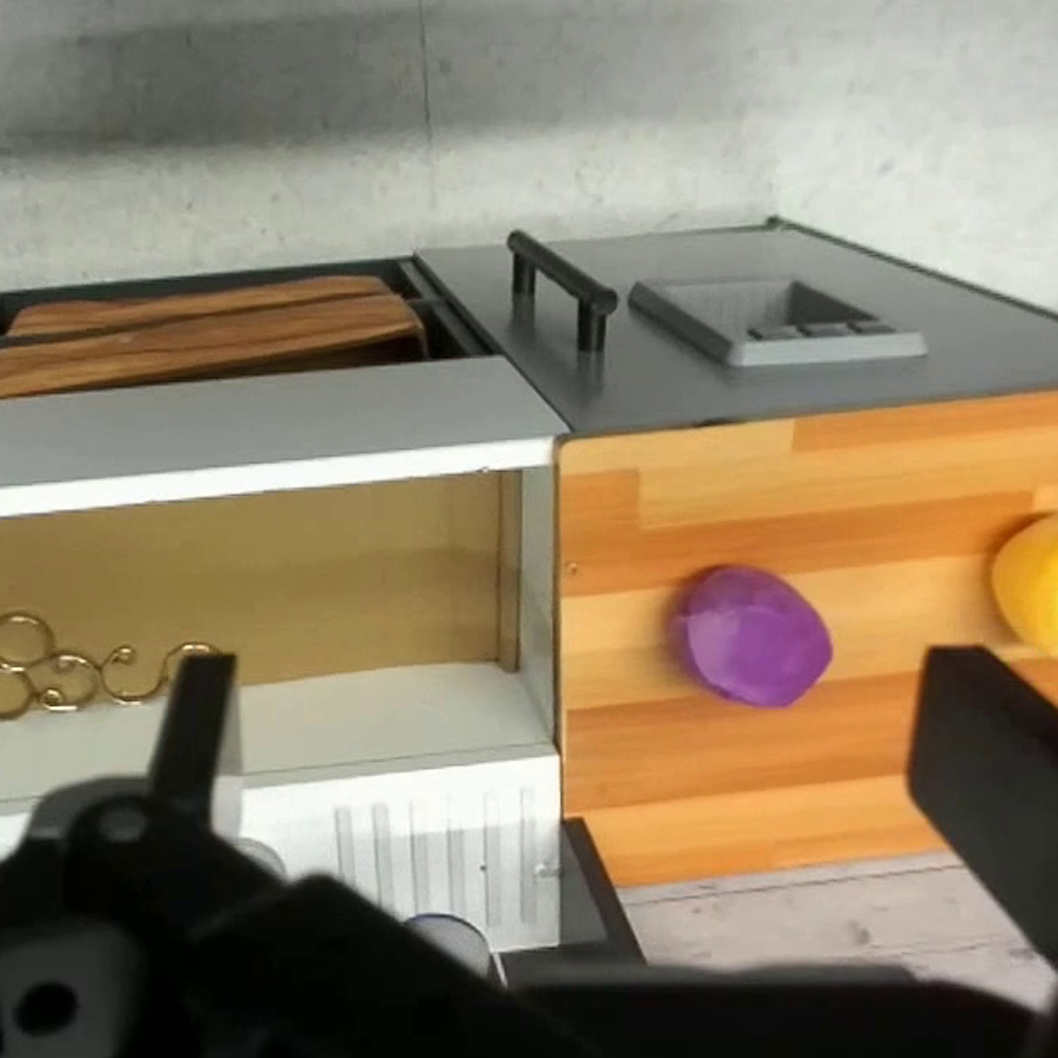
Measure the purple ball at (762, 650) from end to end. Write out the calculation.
True size ≈ 6.8 cm
Edges: (694, 582), (803, 691)
Size in pixels = sqrt((803 - 694)^2 + (691 - 582)^2) = 154 px
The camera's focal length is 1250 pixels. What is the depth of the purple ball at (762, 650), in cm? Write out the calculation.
Depth = focal length * true size / size in pixels = 1250 * 6.8 / 154 = 55.2 cm
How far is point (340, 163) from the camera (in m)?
1.060
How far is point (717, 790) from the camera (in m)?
0.614
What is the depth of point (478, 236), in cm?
109.6
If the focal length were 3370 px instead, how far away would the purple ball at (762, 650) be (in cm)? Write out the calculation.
Depth = focal length * true size / size in pixels = 3370 * 6.8 / 154 = 148.8 cm
